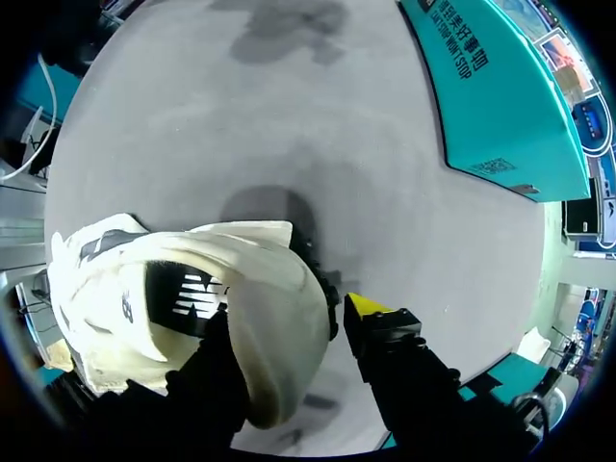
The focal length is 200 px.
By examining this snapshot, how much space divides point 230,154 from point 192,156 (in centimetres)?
3.7

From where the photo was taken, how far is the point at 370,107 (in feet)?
0.541

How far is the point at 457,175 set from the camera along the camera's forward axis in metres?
0.174

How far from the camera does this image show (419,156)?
0.169 metres

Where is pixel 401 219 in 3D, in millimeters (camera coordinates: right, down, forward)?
(77, -1, 165)

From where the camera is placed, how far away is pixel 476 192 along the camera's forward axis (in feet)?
0.582

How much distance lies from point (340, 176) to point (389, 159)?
49 mm

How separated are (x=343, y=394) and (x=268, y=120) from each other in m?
0.276

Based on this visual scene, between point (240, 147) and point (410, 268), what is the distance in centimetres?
17.9

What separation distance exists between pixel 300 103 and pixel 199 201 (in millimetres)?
120

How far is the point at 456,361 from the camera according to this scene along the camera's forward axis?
173 mm

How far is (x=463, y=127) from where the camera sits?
0.139m

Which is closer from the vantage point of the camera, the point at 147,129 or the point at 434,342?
the point at 147,129

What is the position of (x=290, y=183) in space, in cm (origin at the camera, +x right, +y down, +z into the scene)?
(-1.7, -3.0, 15.6)

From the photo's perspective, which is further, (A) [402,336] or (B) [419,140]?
(B) [419,140]

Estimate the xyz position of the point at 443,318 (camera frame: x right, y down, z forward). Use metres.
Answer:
(0.141, 0.104, 0.169)

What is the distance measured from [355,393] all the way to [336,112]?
28.2cm

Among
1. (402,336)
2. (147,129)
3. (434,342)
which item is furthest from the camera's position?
(434,342)

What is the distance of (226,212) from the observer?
15.0 centimetres

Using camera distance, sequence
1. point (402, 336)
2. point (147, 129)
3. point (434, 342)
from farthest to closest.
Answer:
point (434, 342), point (147, 129), point (402, 336)

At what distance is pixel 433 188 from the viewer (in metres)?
0.170

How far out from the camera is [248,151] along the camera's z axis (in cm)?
15.3
